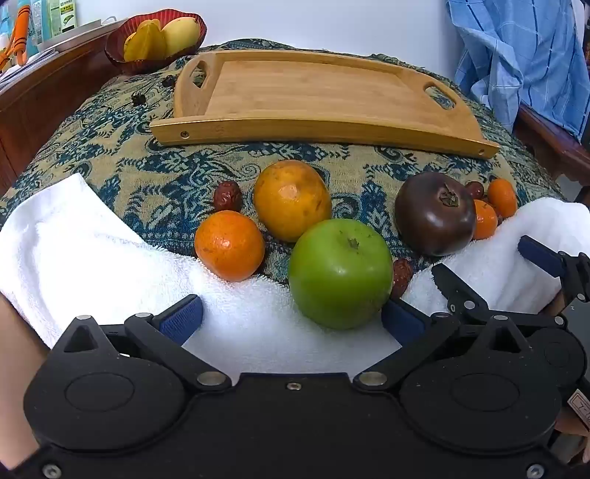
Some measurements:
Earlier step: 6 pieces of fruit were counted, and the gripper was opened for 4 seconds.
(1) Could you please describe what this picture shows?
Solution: A black two-fingered gripper is positioned before a patterned cloth holding various fruits, a white towel and a wooden object with handles, with a bowl in the background.
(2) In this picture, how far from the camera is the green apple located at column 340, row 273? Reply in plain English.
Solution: 12.5 centimeters, roughly.
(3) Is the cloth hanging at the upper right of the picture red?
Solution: No, it is blue.
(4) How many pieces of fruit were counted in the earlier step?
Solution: In the earlier step, 6 pieces of fruit were counted.
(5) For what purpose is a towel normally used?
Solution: Drying or wiping things.
